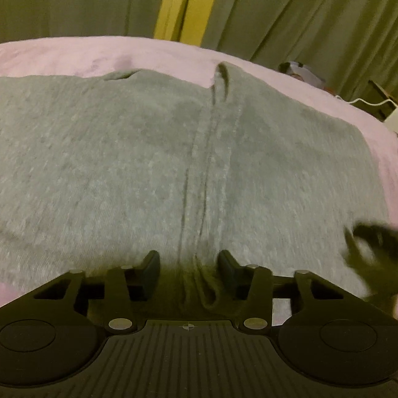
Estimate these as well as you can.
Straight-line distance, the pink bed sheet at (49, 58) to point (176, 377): 43.7 cm.
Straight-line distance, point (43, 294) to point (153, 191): 10.9 cm.
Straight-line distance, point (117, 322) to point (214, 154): 15.4 cm.
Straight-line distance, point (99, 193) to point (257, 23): 112.2 cm.
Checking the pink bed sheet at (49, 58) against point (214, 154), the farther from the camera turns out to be the pink bed sheet at (49, 58).
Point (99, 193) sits 15.5 cm from the camera.
